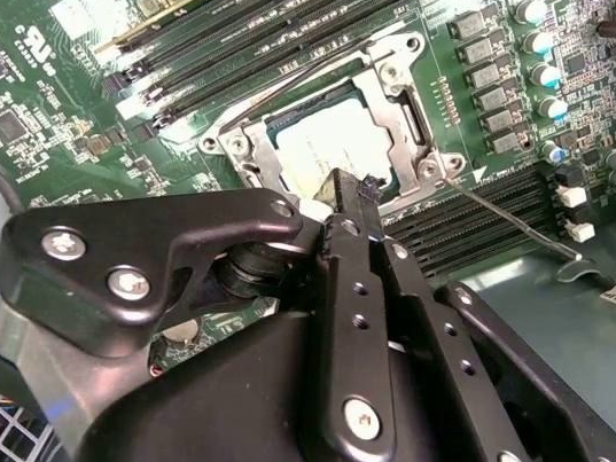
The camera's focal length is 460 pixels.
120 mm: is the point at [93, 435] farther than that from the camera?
nope
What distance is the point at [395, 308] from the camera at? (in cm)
10.7
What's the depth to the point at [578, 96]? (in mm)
189
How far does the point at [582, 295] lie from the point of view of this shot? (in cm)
19.9
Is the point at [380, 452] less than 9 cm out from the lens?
yep
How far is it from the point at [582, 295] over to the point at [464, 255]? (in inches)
2.1
